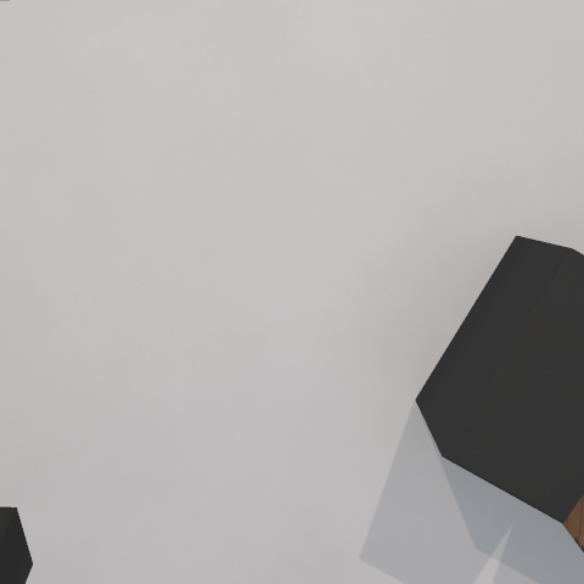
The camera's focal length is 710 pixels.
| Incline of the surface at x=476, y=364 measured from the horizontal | 90 deg |
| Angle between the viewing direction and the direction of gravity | 9 deg |
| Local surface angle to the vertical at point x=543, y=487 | 90 deg |
